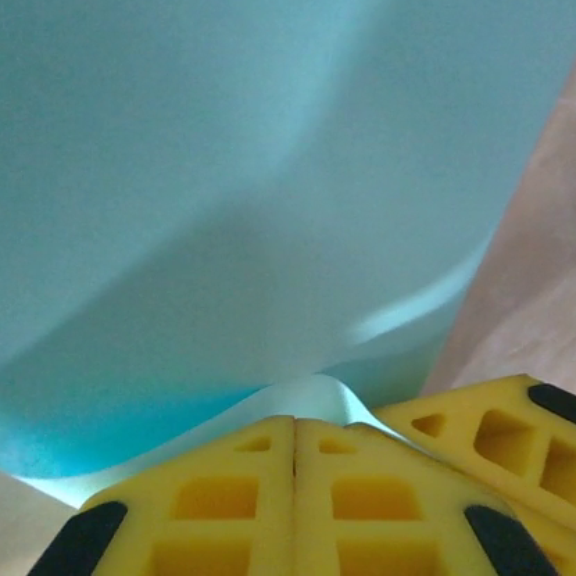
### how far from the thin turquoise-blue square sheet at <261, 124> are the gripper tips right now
approximately 5 cm

